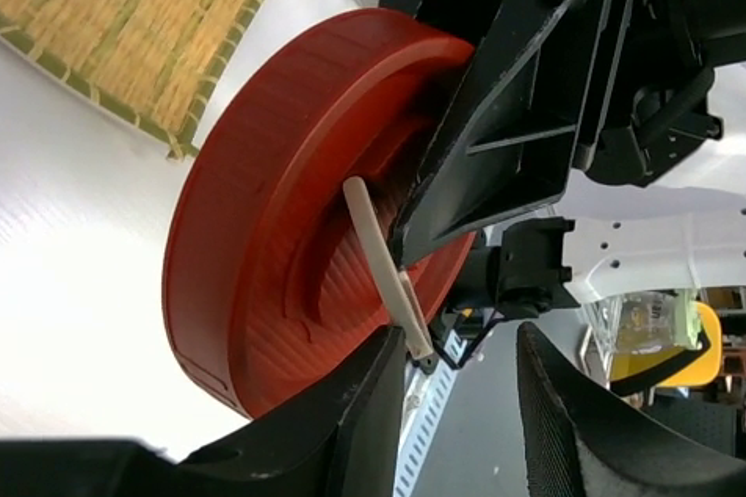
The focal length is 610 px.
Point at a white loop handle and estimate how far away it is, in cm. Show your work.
Pixel: (392, 281)
Endpoints: (351, 178), (423, 358)
Apparent size = sqrt((423 - 351)^2 + (358 - 178)^2) = 194 px
Real size ≈ 4.9 cm
Distance = focal length * real size / apparent size = 610 * 4.9 / 194 = 15.4 cm
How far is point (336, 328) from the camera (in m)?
0.17
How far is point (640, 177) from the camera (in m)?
0.32
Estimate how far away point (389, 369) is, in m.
0.12
